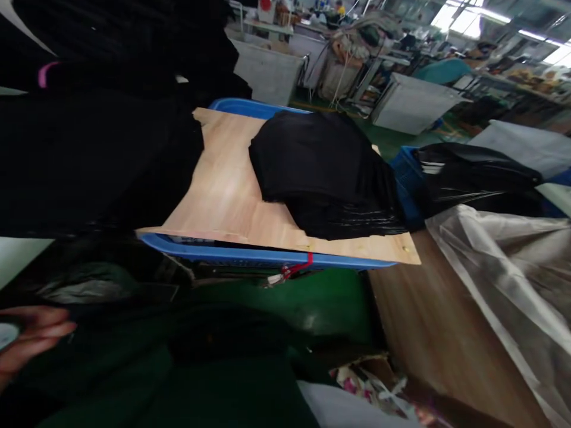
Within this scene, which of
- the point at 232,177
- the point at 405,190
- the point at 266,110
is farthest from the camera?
the point at 405,190

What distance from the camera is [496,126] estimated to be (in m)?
1.19

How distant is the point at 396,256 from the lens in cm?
33.4

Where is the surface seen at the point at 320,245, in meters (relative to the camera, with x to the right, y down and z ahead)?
(0.061, 0.071, 0.315)

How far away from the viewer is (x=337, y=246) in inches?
12.65

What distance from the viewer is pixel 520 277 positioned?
428 mm

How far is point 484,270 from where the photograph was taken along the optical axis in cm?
47.7

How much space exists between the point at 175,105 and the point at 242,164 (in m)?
0.20

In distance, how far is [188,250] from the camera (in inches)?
10.89

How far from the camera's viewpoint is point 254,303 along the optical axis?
2.857 feet

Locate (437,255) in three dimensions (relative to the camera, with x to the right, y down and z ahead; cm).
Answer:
(52.9, 19.2, 63.2)

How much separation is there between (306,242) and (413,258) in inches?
8.26

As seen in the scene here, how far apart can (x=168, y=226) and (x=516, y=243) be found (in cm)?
130.4

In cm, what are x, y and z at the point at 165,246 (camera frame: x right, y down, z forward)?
(-17.4, 6.3, 27.4)

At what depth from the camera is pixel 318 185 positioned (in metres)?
0.31

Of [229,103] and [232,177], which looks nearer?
[232,177]

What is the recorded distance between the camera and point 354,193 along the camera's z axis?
0.33 metres

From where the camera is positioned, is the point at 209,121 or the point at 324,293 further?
the point at 324,293

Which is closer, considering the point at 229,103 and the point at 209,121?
the point at 209,121

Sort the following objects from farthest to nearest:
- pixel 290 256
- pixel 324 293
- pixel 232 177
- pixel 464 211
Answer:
pixel 324 293 > pixel 464 211 > pixel 232 177 > pixel 290 256

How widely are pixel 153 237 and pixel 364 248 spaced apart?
1.134 ft

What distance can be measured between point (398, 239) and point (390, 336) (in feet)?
2.38

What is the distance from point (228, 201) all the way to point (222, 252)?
0.392 feet
